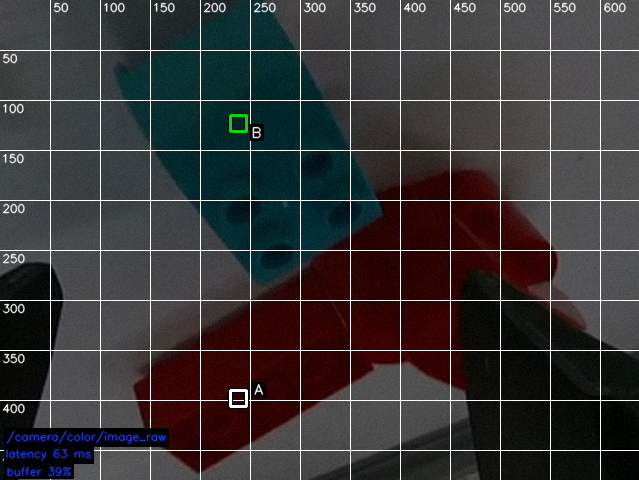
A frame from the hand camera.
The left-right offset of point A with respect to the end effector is 5 mm left.
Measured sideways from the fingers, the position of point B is 1 mm left.
